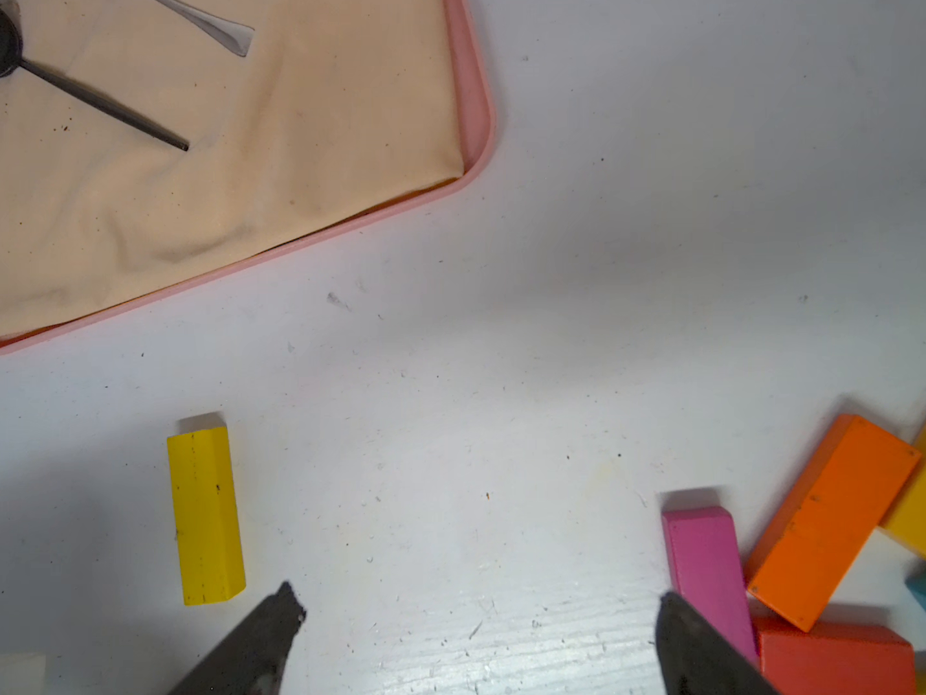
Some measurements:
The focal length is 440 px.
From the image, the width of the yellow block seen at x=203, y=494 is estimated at 0.033 m.
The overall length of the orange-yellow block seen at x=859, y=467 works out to 0.088 m.
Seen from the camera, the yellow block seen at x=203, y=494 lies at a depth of 0.246 m.
